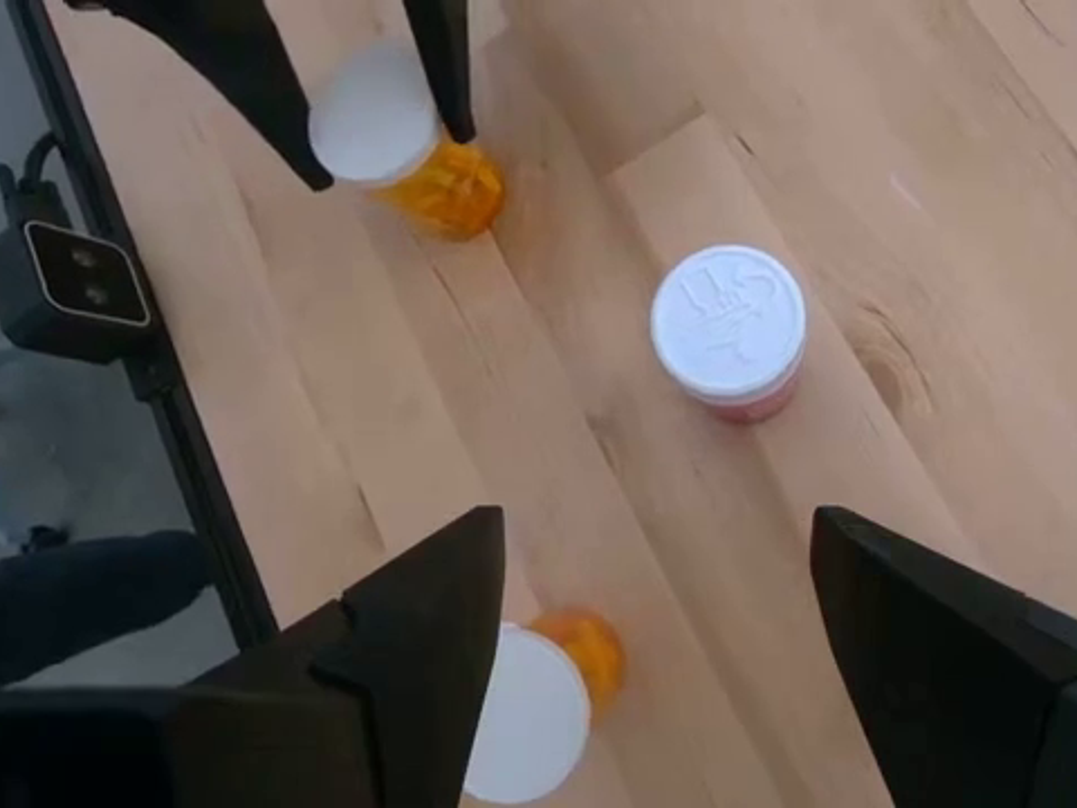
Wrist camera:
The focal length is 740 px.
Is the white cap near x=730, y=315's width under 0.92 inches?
No
